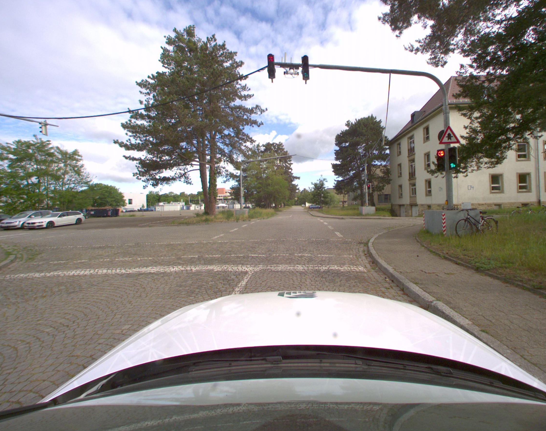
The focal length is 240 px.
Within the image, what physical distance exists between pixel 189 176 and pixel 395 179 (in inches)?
1296

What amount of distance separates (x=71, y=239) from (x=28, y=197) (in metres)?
25.1

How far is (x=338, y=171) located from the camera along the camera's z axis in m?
40.2

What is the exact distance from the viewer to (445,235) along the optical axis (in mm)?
7960

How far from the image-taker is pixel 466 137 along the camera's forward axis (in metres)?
11.8

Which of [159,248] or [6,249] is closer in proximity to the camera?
[159,248]

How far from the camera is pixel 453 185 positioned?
24233 mm

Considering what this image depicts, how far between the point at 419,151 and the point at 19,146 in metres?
50.0

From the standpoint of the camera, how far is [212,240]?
36.0ft

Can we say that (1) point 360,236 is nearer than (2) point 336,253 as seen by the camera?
No

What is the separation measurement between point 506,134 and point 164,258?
52.8 ft

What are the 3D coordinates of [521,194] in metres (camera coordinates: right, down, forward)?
(27.43, -2.22, 23.44)

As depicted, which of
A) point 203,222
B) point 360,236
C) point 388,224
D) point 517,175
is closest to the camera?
point 360,236

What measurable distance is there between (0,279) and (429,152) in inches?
1409

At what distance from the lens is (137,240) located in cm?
1255

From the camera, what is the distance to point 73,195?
3435 centimetres

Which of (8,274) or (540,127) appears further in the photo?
(8,274)

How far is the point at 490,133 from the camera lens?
10938 millimetres

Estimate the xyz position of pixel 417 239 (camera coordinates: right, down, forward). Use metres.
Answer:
(5.36, 0.87, 8.27)

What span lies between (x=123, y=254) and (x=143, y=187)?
21.0 metres

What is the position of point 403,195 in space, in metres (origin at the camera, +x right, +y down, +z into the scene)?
(21.11, -3.15, 36.07)

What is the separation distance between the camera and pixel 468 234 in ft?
25.1

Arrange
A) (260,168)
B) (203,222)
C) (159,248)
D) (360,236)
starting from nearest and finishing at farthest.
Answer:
(159,248), (360,236), (203,222), (260,168)
